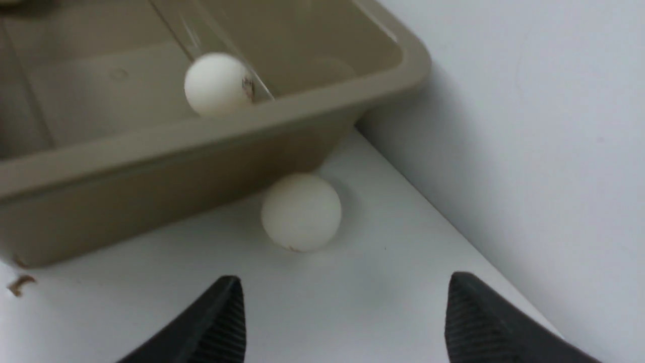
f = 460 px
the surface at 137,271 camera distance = 21.5 centimeters
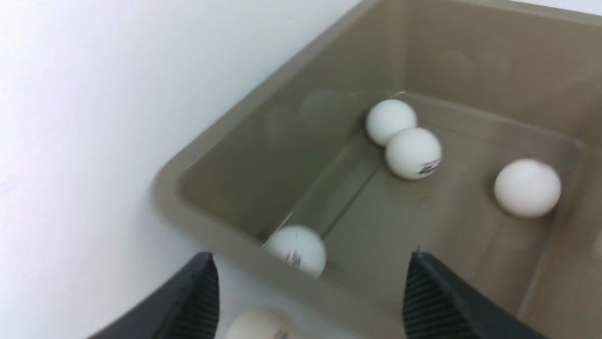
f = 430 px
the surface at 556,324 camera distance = 21.2 centimeters
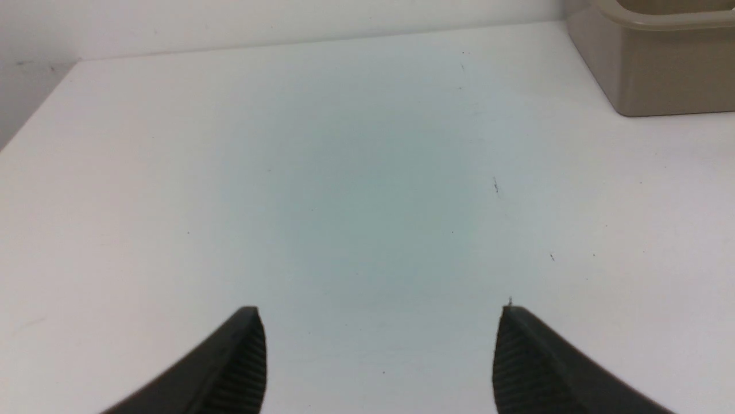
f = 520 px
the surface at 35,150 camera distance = 42.7 centimeters
